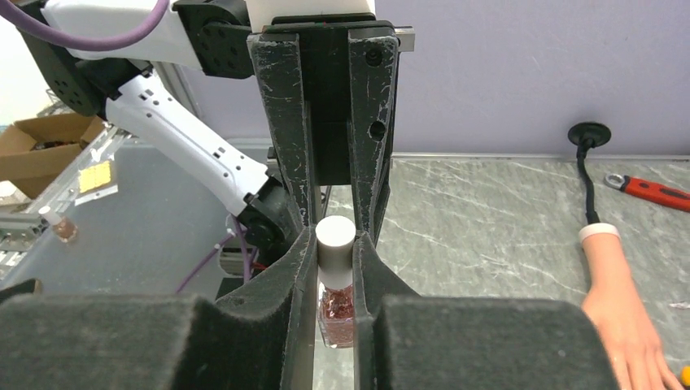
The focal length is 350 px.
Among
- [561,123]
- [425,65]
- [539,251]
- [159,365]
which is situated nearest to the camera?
[159,365]

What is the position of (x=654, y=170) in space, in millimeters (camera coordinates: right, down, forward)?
(542, -41, 624)

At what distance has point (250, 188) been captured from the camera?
0.436m

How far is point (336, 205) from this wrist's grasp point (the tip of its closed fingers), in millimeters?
480

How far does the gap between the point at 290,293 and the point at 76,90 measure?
43.2cm

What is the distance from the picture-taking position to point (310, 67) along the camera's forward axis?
16.8 cm

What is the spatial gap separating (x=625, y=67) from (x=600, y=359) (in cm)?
73.4

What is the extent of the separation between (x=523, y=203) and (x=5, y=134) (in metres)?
1.738

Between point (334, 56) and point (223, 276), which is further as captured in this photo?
point (223, 276)

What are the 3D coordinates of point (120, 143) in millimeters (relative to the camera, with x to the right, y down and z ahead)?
(-538, -116, 814)

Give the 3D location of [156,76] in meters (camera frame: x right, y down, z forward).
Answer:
(-0.238, -0.143, 0.429)

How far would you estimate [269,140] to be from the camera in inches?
30.18

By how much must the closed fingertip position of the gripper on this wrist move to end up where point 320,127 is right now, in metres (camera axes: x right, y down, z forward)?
(-0.010, -0.054, 0.038)

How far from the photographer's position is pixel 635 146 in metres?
0.685

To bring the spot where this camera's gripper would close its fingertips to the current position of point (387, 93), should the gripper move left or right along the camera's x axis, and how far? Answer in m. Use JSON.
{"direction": "right", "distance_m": 0.022}

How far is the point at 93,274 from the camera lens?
1.849 feet

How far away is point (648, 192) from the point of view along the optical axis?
0.570 metres

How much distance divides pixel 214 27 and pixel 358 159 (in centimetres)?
17.6

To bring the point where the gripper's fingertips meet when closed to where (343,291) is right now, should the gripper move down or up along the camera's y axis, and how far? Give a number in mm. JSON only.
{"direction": "down", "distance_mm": 24}

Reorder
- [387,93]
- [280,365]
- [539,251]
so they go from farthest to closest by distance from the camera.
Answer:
1. [539,251]
2. [387,93]
3. [280,365]

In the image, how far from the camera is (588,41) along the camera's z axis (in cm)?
55.7

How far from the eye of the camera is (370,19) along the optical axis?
0.546 ft

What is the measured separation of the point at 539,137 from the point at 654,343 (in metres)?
0.406

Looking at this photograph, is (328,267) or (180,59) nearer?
(328,267)

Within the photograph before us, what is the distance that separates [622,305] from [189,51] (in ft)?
1.796

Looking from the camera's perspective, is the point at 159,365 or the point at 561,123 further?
the point at 561,123

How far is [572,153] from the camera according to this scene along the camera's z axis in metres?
0.708
